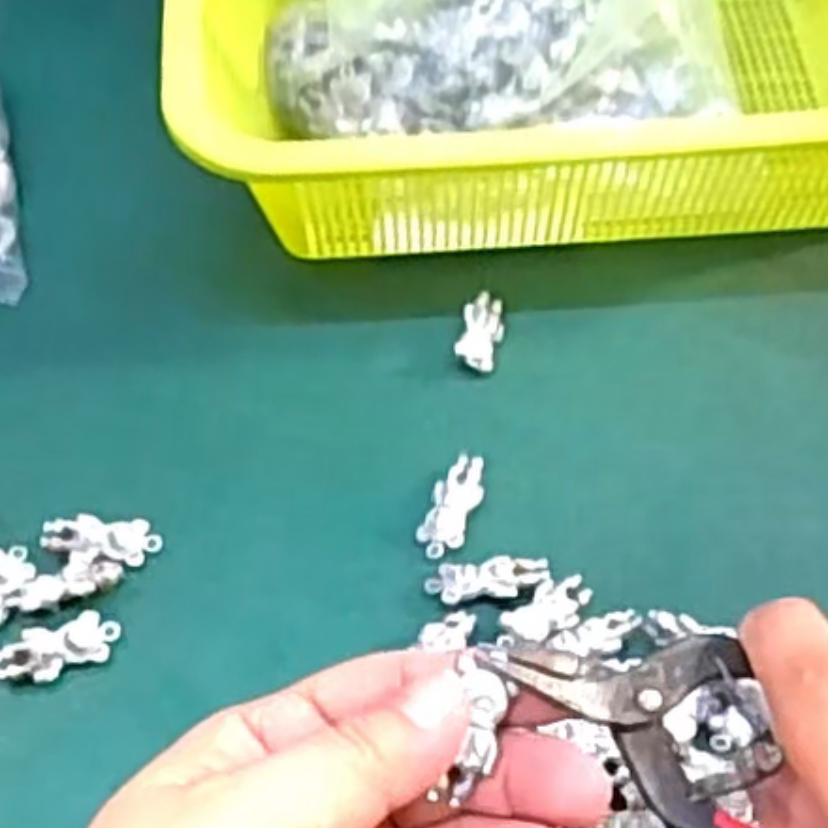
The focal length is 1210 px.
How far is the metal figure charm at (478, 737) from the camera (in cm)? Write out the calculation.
Edge pixels: (482, 650), (448, 805)
Actual span: about 3.2 cm
Span in the image = sqrt((482 - 448)^2 + (805 - 650)^2) = 159 px
Depth = focal length * actual span / span in the image = 1210 * 3.2 / 159 = 24.4 cm
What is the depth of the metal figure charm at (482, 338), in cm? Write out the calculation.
Edge pixels: (489, 292), (471, 371)
Actual span: about 2.7 cm
Span in the image = sqrt((489 - 471)^2 + (371 - 292)^2) = 81 px
Depth = focal length * actual span / span in the image = 1210 * 2.7 / 81 = 40.3 cm
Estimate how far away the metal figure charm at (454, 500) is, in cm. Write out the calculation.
Edge pixels: (477, 455), (430, 559)
Actual span: about 3.4 cm
Span in the image = sqrt((477 - 430)^2 + (559 - 455)^2) = 114 px
Depth = focal length * actual span / span in the image = 1210 * 3.4 / 114 = 36.1 cm
